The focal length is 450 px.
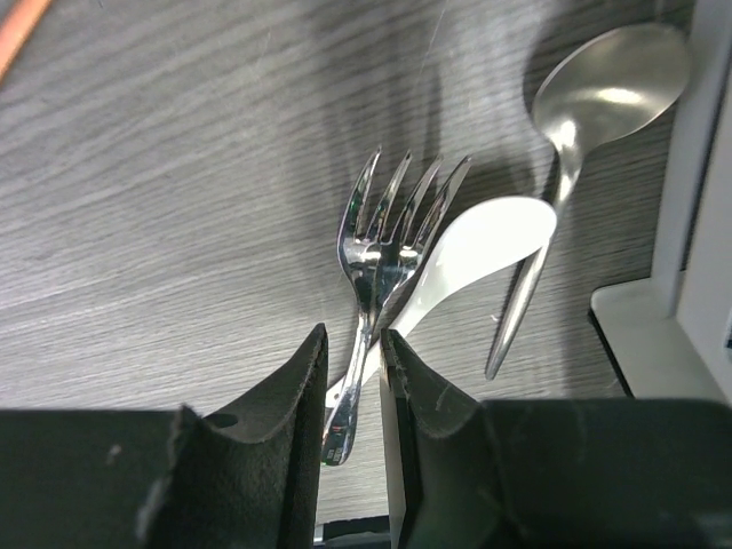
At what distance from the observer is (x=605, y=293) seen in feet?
0.474

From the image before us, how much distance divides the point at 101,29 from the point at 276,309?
90 mm

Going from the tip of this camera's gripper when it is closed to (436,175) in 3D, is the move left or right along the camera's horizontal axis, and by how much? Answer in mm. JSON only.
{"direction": "right", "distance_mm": 21}

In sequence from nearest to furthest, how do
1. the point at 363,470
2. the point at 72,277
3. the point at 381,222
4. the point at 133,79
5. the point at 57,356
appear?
the point at 133,79
the point at 381,222
the point at 72,277
the point at 57,356
the point at 363,470

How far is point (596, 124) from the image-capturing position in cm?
9.9

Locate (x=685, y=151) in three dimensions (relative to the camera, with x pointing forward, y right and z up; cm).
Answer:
(10.5, 7.5, 3.0)

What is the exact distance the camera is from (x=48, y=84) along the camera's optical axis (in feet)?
0.330

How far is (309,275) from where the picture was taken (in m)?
0.142

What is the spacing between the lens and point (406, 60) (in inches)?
3.82

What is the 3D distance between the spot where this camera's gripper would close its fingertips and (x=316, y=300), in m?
0.017

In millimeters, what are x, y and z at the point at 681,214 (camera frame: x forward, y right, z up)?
(116, 82, 16)

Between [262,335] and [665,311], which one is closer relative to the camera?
[665,311]

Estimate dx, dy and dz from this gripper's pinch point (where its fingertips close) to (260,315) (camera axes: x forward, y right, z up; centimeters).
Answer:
(0.5, -3.3, 0.5)

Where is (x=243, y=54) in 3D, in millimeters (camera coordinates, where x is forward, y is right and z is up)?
(96, -27, 48)

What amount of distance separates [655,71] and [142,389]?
7.95 inches

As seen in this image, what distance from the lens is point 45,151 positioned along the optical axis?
4.42 inches

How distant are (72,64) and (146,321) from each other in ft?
0.288

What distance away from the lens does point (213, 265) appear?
0.456 ft

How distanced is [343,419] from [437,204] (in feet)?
0.347

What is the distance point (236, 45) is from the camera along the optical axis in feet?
0.311

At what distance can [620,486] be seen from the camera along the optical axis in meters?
0.030

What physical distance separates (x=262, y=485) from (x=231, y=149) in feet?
0.278

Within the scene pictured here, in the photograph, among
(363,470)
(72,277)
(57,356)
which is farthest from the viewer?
(363,470)

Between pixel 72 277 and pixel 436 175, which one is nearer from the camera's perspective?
pixel 436 175

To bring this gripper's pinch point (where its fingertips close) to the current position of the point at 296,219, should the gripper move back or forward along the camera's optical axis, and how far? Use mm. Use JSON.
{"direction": "back", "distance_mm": 23}

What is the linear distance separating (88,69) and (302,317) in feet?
0.301
